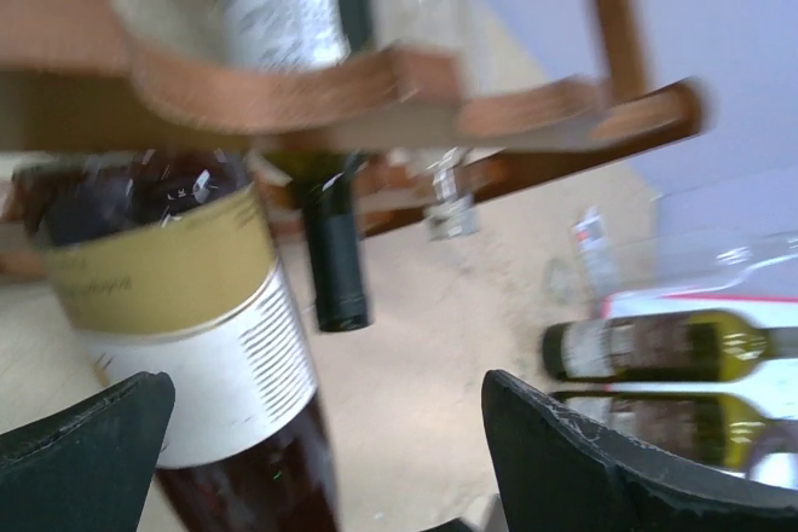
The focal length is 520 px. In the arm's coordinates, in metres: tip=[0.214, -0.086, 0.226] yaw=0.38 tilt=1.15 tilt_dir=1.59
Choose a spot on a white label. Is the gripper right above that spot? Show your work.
White label: at (235, 362)
Going straight down, the gripper lands at: (262, 384)
Offset right in the image ~ -0.011 m
Offset up in the image ~ 0.007 m
Image right, in the arm's axes = (cos(yaw), sin(yaw)) = (cos(0.38), sin(0.38)) = (0.929, 0.371)
Image up, in the arm's axes = (-sin(yaw), cos(yaw)) = (-0.371, 0.929)
Move = offset right * image right + offset up * image up = -0.011 * (0.929, 0.371) + 0.007 * (-0.371, 0.929) = (-0.013, 0.002) m
Target = tip + move = (0.214, -0.086) + (-0.013, 0.002) = (0.201, -0.084) m
Length of the move = sqrt((-0.013)**2 + 0.002**2) = 0.013 m
Lined up (within 0.02 m)? 0.013 < 0.02, so yes
